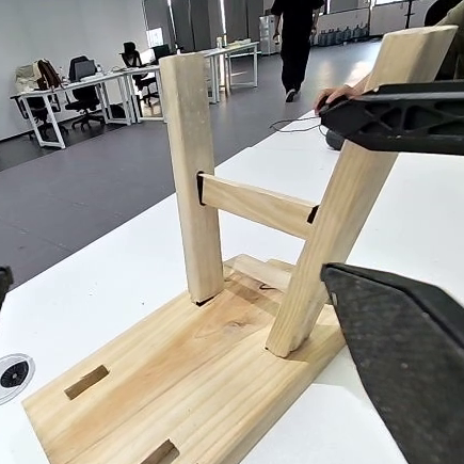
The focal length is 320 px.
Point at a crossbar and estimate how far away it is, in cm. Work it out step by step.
Location: (260, 206)
Edges: (250, 219), (259, 188)
Size in the image = √((259 - 250)² + (219 - 188)²) = 32 px
True size ≈ 2.4 cm
Depth = focal length × true size / size in the image = 320 × 2.4 / 32 = 24.0 cm
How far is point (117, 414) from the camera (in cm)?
24.5
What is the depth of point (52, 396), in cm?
27.0
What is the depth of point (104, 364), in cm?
28.7
